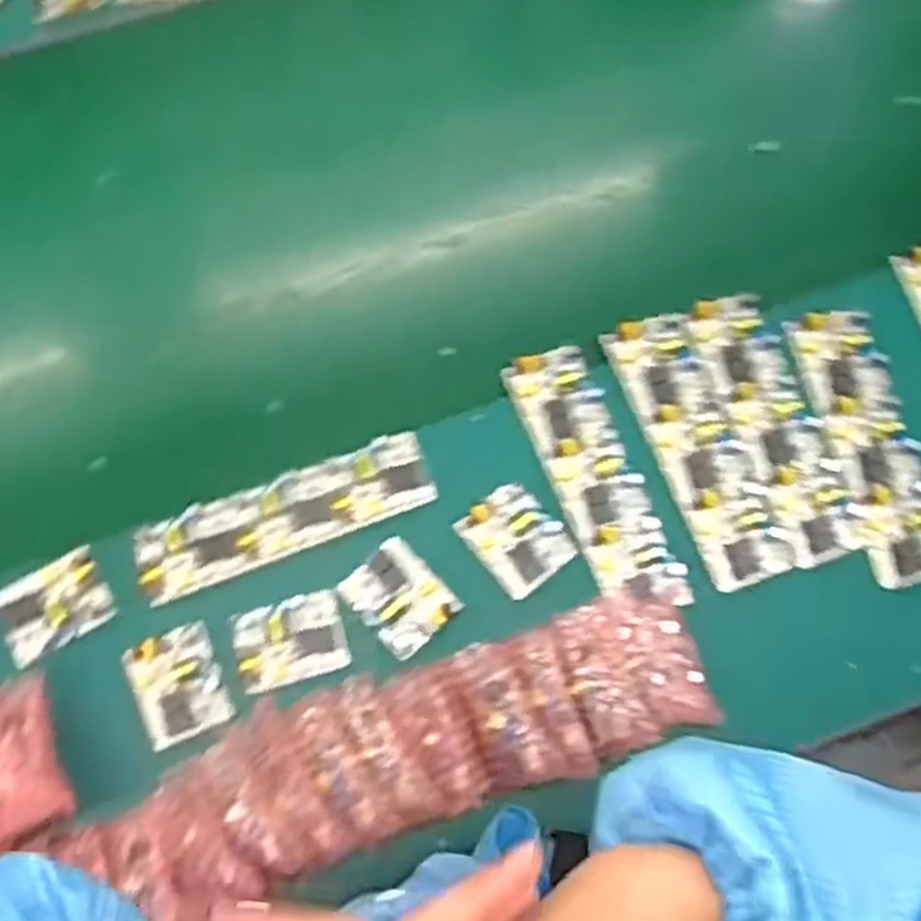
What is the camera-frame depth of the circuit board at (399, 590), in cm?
78.9
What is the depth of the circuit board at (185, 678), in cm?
76.9
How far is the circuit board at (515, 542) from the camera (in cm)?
80.6
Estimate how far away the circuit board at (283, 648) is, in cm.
77.6
